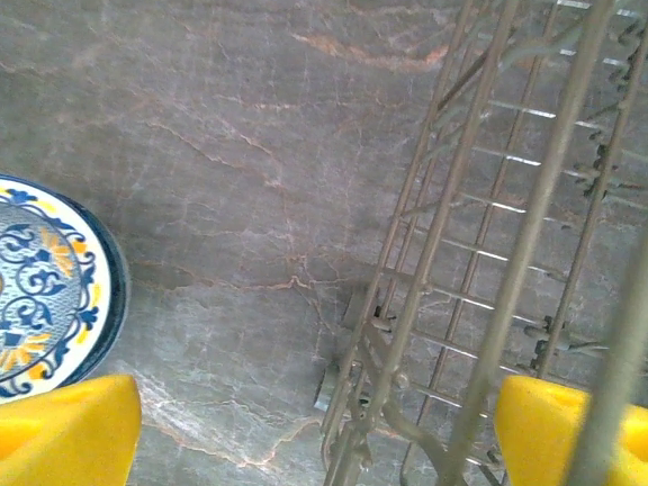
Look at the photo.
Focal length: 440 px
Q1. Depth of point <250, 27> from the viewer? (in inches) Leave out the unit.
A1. 11.7

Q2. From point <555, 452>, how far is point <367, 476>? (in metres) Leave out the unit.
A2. 0.251

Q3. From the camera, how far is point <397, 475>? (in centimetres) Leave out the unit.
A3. 29.6

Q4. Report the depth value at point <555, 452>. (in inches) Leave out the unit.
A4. 2.9

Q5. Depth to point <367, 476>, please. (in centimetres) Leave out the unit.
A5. 29.5

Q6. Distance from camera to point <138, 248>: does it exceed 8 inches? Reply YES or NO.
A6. YES

